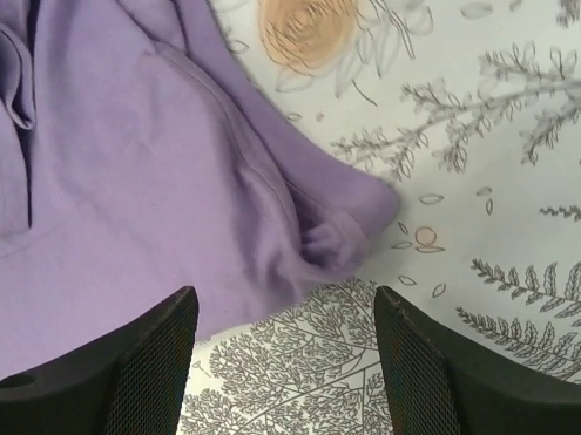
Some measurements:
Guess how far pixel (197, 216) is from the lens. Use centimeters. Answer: About 19.1 centimeters
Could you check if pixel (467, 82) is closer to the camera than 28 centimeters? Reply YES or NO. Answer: YES
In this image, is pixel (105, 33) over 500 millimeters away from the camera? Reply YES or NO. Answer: NO
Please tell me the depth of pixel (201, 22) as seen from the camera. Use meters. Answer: About 0.188 meters
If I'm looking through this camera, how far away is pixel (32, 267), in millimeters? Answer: About 260 millimeters
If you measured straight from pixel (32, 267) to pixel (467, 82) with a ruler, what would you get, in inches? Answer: About 9.6 inches
